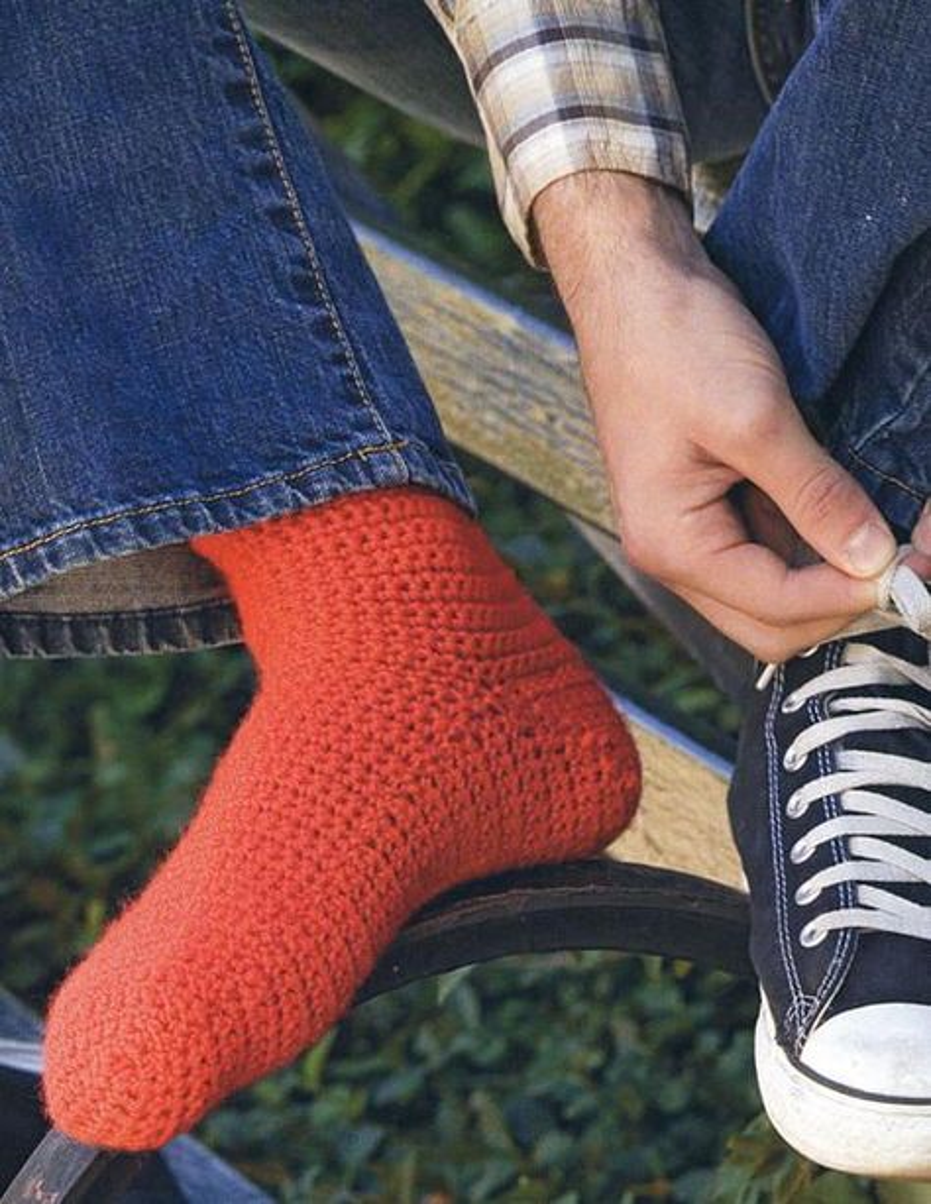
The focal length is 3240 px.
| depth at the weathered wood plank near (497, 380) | 5.4 ft |
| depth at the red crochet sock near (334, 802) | 3.7 ft |
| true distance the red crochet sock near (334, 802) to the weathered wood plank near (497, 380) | 1.8 ft |
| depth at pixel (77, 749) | 7.1 ft |
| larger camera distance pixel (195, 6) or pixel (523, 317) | pixel (523, 317) |
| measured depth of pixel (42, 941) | 6.5 ft |
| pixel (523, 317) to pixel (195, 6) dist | 1.5 ft |
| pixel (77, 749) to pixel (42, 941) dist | 0.7 ft |
